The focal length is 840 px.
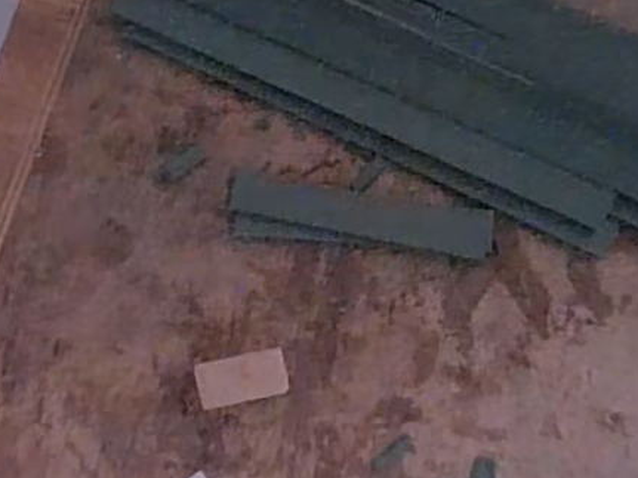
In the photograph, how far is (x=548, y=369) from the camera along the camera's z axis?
38.9 cm

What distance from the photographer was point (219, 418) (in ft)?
1.328

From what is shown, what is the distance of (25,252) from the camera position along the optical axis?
41.2 cm

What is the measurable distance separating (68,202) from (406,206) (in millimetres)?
161

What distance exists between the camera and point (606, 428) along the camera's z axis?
1.266ft

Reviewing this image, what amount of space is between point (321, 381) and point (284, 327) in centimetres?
3.1

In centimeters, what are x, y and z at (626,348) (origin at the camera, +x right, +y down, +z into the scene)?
(14.3, 5.1, 38.4)

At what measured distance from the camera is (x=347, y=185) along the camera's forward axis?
1.298 feet

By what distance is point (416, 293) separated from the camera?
1.293ft

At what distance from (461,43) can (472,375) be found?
155 millimetres

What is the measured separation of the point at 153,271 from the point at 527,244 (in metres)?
0.178

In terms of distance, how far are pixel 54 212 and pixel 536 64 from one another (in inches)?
9.43

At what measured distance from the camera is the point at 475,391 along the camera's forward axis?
39.3 cm

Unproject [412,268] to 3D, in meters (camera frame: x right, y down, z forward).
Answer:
(0.044, 0.014, 0.394)

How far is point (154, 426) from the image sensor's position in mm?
410

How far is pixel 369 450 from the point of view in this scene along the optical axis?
0.398 m

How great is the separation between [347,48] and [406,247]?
98 millimetres

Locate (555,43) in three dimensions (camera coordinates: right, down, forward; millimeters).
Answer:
(110, -91, 383)
